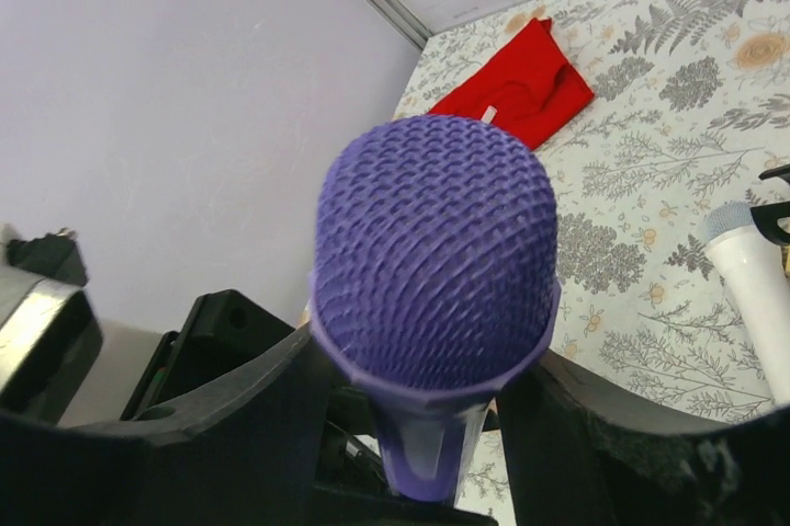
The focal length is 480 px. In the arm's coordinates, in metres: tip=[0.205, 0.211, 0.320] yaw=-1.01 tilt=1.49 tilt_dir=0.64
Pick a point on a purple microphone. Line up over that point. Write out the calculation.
Purple microphone: at (436, 289)
Where the gripper would land: (721, 465)
Error right in the image ~ 0.051 m, after correcting for the viewing angle (in raw pixels, the point is left of the landing spot)
Error up in the image ~ -0.027 m, after correcting for the viewing angle (in raw pixels, the point is above the landing spot)
Image right, in the arm's axes = (cos(yaw), sin(yaw)) = (cos(-1.01), sin(-1.01)) = (0.532, -0.847)
Image up, in the arm's axes = (-sin(yaw), cos(yaw)) = (0.847, 0.532)
Move = error right * image right + error up * image up = 0.051 * (0.532, -0.847) + (-0.027) * (0.847, 0.532) = (0.004, -0.058) m
New position = tip + move = (0.205, 0.211) + (0.004, -0.058) = (0.209, 0.153) m
Length of the move = sqrt(0.004**2 + (-0.058)**2) = 0.058 m
Already lined up (within 0.02 m)? 0.058 >= 0.02, so no
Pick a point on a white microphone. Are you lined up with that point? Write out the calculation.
White microphone: at (745, 256)
Where the gripper would land: (721, 465)
Error right in the image ~ 0.070 m
Error up in the image ~ 0.128 m
Image right, in the arm's axes = (cos(yaw), sin(yaw)) = (cos(-1.01), sin(-1.01)) = (0.532, -0.847)
Image up, in the arm's axes = (-sin(yaw), cos(yaw)) = (0.847, 0.532)
Move = error right * image right + error up * image up = 0.070 * (0.532, -0.847) + 0.128 * (0.847, 0.532) = (0.146, 0.009) m
New position = tip + move = (0.205, 0.211) + (0.146, 0.009) = (0.351, 0.220) m
Length of the move = sqrt(0.146**2 + 0.009**2) = 0.146 m
Lined up (within 0.02 m)? 0.146 >= 0.02, so no
